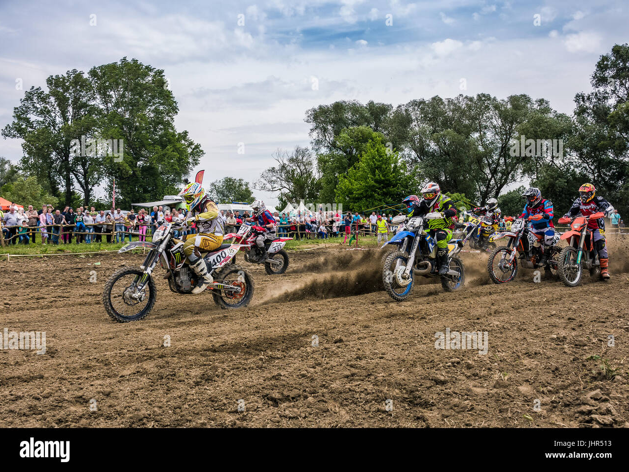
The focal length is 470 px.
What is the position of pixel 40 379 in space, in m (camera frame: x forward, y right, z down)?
(4.73, -2.77, 1.45)

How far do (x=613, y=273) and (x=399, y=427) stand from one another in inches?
413

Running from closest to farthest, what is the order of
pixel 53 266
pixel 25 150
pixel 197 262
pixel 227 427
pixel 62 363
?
pixel 227 427 < pixel 62 363 < pixel 197 262 < pixel 53 266 < pixel 25 150

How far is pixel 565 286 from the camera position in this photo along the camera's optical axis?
9900 mm

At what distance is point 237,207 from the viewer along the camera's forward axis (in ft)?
131

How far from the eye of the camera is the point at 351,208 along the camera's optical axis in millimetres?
51989

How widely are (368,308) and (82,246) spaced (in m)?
14.5

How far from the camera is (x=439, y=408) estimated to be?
393 cm

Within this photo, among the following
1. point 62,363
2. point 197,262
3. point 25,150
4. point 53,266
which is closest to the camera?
point 62,363

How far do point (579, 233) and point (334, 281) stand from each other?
5.58 metres

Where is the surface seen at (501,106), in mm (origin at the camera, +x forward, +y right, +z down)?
(50257, 20192, -13946)

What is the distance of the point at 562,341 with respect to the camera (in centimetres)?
561

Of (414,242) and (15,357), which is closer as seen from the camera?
(15,357)

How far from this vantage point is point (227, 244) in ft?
27.5

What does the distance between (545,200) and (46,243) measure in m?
18.6

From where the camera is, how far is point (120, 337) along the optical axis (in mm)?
6261

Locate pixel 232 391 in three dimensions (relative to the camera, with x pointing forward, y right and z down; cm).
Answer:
(433, -76, 144)

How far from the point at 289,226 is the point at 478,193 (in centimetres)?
3306

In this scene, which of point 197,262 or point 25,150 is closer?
point 197,262

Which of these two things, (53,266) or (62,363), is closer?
(62,363)

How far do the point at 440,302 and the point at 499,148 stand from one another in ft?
156

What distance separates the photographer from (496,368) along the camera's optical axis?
15.7 ft

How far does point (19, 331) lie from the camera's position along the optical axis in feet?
22.2
